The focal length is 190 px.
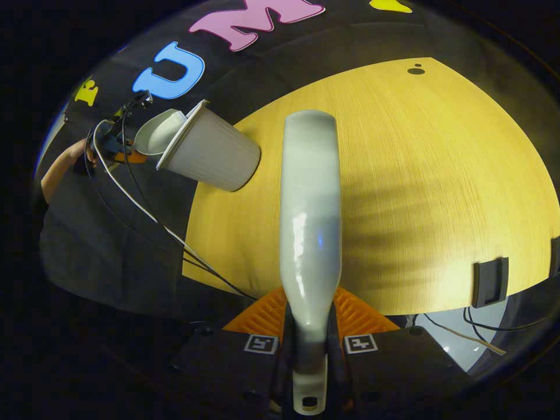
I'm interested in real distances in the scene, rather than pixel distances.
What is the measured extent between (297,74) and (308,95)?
12.9cm

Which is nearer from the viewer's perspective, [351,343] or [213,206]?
[351,343]

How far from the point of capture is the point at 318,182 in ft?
0.311

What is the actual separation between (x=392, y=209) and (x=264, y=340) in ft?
0.924

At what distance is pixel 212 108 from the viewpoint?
681 millimetres

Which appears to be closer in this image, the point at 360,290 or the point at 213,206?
the point at 360,290

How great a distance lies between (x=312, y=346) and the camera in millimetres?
83

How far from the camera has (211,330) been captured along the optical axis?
6.7cm

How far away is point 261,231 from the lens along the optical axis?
445 mm

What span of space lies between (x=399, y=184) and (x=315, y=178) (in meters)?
0.248

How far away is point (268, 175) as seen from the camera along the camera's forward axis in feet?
1.617

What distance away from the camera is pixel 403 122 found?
280mm

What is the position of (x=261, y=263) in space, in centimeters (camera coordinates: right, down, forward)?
(-4.6, 14.0, 41.5)

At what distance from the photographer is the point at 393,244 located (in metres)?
0.243

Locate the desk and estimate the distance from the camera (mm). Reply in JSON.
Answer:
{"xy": [443, 192], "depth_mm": 206}

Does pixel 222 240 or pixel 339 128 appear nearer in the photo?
pixel 339 128

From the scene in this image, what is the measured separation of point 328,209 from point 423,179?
0.846 ft

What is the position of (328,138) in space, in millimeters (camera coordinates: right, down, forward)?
(27, -47, 98)

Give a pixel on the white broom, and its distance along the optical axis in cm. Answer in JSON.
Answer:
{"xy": [310, 222], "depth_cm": 9.3}
